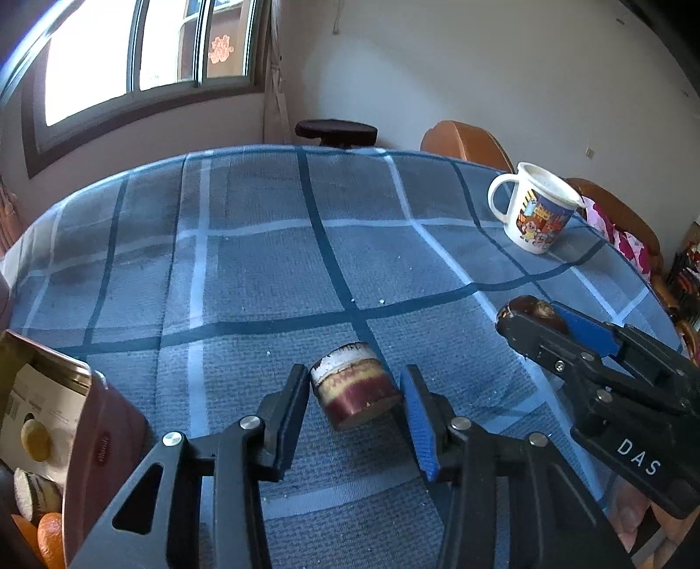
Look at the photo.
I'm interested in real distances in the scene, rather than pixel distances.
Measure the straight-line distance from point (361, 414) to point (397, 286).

4.8 inches

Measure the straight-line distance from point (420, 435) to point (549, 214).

12.0 inches

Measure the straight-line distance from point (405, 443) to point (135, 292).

8.6 inches

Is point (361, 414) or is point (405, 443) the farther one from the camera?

point (405, 443)

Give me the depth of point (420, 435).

3.1 inches

